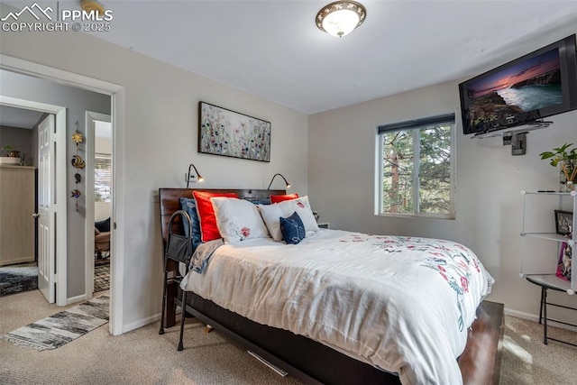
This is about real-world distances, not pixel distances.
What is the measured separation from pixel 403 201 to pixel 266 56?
2.48 meters

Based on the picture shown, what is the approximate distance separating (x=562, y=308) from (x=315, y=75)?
329 centimetres

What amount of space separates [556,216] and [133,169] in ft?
12.7

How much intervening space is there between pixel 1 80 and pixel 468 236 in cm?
509

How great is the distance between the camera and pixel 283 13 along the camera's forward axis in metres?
1.92

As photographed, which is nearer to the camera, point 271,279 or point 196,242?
point 271,279

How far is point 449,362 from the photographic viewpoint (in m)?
1.07

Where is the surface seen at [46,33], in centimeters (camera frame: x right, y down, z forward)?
(-178, -117, 195)

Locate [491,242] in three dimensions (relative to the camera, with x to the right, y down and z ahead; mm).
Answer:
(2144, 523, 2793)

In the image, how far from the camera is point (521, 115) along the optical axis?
7.47ft

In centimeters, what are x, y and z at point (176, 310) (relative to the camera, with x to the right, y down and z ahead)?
(-110, 115, 258)

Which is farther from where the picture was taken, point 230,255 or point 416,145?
point 416,145

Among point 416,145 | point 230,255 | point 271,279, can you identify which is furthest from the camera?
point 416,145

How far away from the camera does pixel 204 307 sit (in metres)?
2.13

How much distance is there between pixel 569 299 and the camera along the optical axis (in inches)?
94.0

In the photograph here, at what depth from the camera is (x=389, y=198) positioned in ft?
12.1

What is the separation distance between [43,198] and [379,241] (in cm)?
395

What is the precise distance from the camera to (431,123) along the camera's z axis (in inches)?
128

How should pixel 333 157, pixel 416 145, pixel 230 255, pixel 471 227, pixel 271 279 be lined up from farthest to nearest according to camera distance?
pixel 333 157 → pixel 416 145 → pixel 471 227 → pixel 230 255 → pixel 271 279

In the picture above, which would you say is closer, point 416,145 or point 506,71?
point 506,71

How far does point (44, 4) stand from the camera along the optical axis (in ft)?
5.95

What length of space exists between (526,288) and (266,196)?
2963 mm

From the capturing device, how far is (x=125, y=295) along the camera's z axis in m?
2.38
